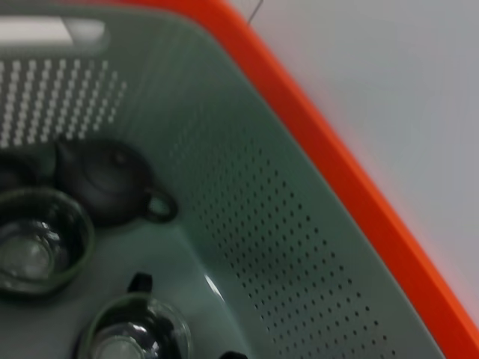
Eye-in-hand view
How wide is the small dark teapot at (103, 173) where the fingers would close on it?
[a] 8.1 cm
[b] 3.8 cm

[a]

